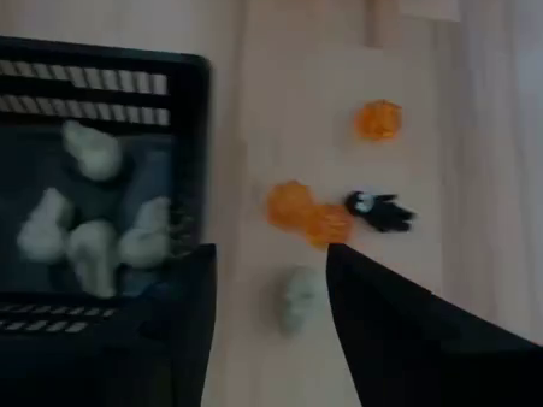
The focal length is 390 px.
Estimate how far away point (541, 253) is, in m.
0.210
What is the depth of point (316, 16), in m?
0.230
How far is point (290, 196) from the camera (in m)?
0.189
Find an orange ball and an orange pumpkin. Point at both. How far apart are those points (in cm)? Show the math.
Orange ball: pixel (329, 225), depth ≈ 19.3 cm
Orange pumpkin: pixel (379, 117), depth ≈ 20.7 cm
Offset in the image plane ≈ 6.4 cm
Depth offset = 20.7 - 19.3 = 1.4 cm
Distance = √(offset in the image plane² + depth offset²) = √(6.4² + 1.4²) = 6.6 cm
